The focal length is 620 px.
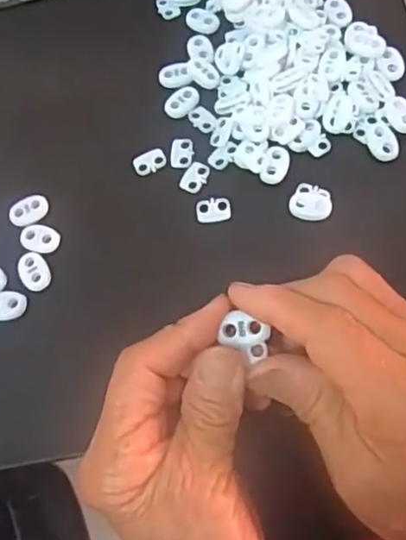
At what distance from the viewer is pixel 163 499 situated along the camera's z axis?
232 mm

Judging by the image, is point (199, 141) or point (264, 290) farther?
point (199, 141)

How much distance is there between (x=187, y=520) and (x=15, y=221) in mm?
194

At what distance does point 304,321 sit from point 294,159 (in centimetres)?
14.0

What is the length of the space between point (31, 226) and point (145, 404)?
0.152 meters

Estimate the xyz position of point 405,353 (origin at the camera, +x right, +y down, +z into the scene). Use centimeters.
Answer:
(7.2, 2.9, 22.2)

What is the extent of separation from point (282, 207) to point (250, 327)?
0.329 ft

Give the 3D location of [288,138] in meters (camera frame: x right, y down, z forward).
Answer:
(0.048, -0.074, 0.342)

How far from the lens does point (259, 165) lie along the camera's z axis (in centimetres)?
34.0

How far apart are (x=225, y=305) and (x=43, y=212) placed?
148 mm

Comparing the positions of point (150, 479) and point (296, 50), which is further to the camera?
point (296, 50)

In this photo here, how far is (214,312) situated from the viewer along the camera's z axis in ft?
0.827

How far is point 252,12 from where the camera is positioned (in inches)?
14.45

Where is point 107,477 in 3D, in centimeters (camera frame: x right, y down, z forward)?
(-3.5, 7.5, 23.5)

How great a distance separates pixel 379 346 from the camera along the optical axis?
0.221m

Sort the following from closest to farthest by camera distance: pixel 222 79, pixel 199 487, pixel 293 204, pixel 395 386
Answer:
pixel 395 386 → pixel 199 487 → pixel 293 204 → pixel 222 79

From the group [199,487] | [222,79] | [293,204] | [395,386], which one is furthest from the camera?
[222,79]

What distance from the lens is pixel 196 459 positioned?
23.8 cm

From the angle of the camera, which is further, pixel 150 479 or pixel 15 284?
pixel 15 284

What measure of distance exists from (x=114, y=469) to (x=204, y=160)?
182mm

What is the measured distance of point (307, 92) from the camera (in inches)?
13.59

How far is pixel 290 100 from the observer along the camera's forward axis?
34.4cm

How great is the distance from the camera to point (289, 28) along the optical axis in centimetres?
36.2
